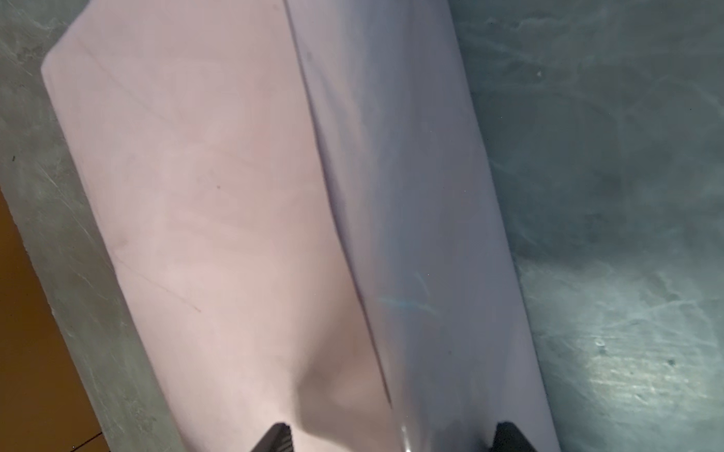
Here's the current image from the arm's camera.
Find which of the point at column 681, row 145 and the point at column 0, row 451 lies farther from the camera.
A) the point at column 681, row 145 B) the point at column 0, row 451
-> B)
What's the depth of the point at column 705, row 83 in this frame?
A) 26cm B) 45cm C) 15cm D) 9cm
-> D)
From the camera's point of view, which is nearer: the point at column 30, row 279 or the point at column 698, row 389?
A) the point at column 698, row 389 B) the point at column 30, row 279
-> A)
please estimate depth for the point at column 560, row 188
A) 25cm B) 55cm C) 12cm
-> C)
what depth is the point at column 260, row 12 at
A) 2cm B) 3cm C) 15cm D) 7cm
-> D)
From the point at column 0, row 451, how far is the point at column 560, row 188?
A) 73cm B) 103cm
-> A)
